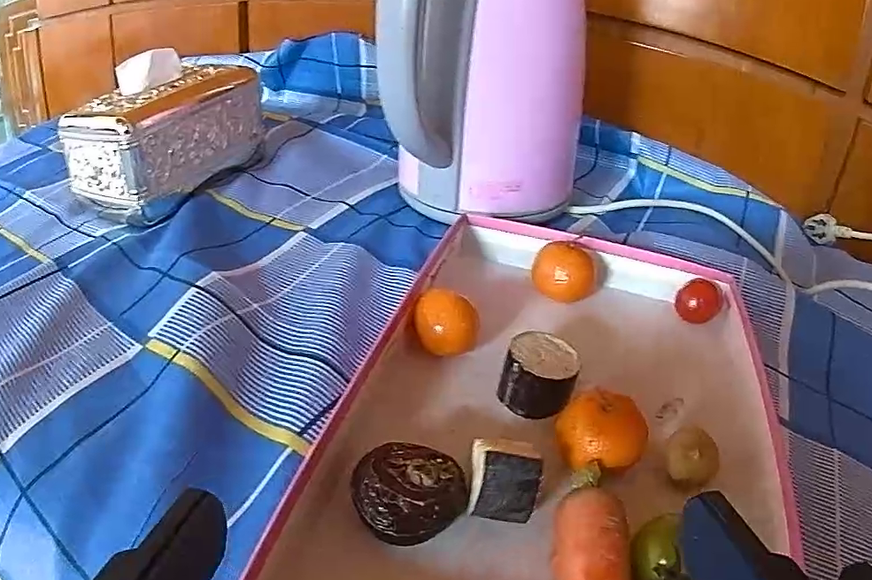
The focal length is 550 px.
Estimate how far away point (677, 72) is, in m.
0.469
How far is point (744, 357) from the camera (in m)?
0.272
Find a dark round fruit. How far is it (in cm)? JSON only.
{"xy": [408, 492], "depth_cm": 18.8}
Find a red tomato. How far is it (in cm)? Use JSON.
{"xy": [698, 301], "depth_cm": 31.5}
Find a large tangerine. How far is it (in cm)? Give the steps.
Location: (600, 430)
Opposite edges: (600, 470), (603, 390)
Size in the image = √((603 - 600)² + (470 - 390)²) = 80 px
Real size ≈ 3.3 cm
Distance = focal length · real size / size in the image = 550 · 3.3 / 80 = 22.7 cm
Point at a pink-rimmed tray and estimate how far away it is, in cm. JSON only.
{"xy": [333, 425], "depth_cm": 20.6}
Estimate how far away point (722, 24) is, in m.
0.420
